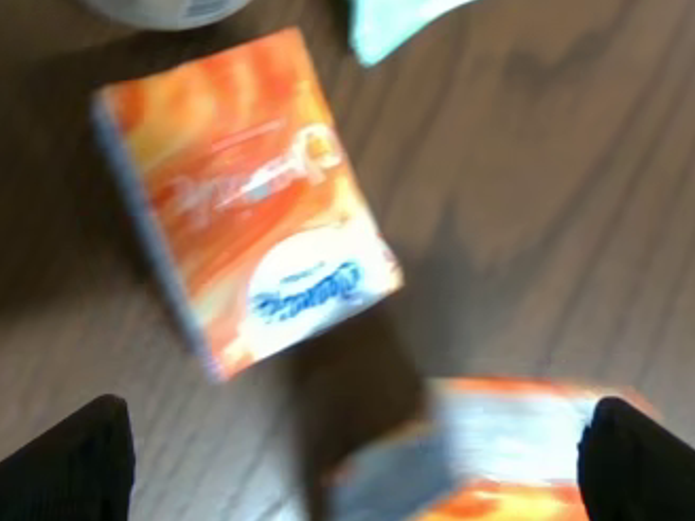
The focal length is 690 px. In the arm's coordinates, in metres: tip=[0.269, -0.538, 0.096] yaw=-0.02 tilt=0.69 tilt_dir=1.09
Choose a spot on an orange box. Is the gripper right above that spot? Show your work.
Orange box: pixel (270, 253)
Where the gripper would land: (246, 378)
Gap right in the picture ≈ 0.004 m
Gap up in the picture ≈ 0.029 m
Picture right, in the arm's axes = (cos(yaw), sin(yaw)) = (cos(-0.02), sin(-0.02)) = (1.000, -0.020)
Picture up, in the arm's axes = (-sin(yaw), cos(yaw)) = (0.020, 1.000)
Move = gap right × picture right + gap up × picture up = 0.004 × (1.000, -0.020) + 0.029 × (0.020, 1.000) = (0.005, 0.029) m
Target = tip + move = (0.269, -0.538) + (0.005, 0.029) = (0.274, -0.509) m
Distance to move = √(0.005² + 0.029²) = 0.029 m
Lined up (within 0.02 m)? 0.029 ≥ 0.02, so no
